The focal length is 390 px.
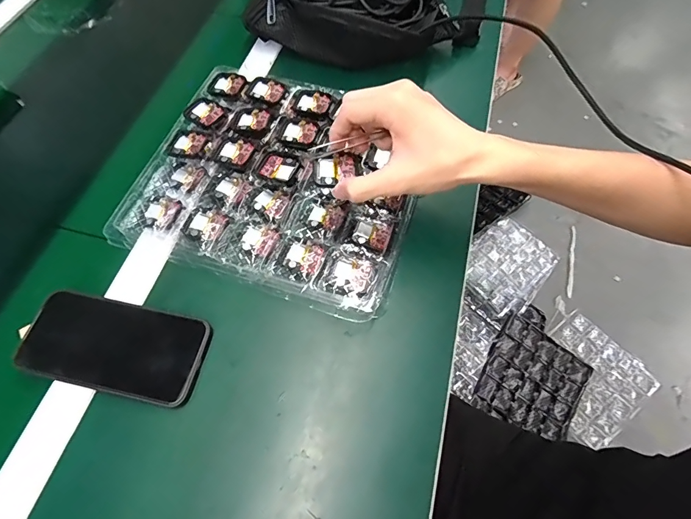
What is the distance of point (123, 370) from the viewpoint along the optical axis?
329 millimetres

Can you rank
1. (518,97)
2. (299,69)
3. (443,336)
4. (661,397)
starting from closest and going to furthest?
(443,336)
(299,69)
(661,397)
(518,97)

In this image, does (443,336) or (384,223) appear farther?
(384,223)

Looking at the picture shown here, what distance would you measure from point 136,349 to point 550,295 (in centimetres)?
111.8

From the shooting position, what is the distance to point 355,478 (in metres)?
0.311

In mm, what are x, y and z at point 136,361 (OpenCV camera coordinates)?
(-183, 89, 333)

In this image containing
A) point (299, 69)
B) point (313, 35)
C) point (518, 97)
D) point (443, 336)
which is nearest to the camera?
point (443, 336)

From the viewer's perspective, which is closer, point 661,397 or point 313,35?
point 313,35

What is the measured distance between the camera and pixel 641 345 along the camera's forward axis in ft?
3.526

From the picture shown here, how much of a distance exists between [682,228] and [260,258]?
385 mm

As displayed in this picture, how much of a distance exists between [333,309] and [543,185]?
0.212 metres

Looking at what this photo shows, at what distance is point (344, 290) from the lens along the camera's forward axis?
36.1 centimetres

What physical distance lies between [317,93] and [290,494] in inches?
16.44

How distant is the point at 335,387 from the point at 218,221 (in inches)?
7.97

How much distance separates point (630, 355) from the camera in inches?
41.32

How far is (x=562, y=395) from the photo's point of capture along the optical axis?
97.1 cm

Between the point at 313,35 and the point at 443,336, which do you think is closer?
the point at 443,336

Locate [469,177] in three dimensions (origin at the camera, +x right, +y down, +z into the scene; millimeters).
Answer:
(104, -69, 332)

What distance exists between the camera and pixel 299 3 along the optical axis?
473 millimetres

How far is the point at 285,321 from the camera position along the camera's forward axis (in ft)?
1.170

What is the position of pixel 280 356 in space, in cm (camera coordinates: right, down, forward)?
(-6.0, 8.7, 34.8)

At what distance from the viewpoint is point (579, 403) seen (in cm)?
99.5

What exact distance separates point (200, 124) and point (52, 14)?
1.839 feet
